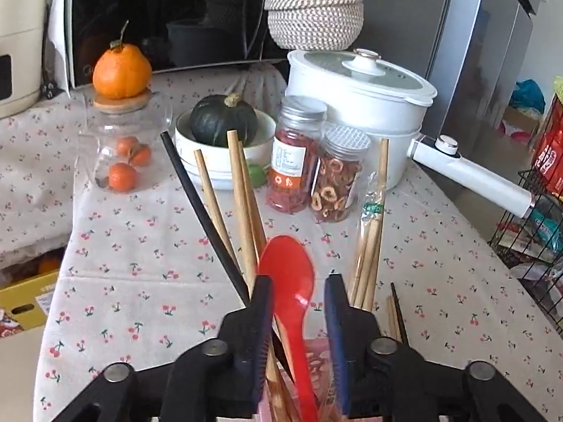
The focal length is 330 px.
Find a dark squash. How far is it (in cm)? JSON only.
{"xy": [217, 114], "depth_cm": 42.4}
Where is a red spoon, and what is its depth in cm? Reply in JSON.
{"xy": [284, 259], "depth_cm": 13.1}
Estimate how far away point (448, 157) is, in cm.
44.0
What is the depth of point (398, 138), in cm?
43.8
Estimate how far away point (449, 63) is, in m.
0.585
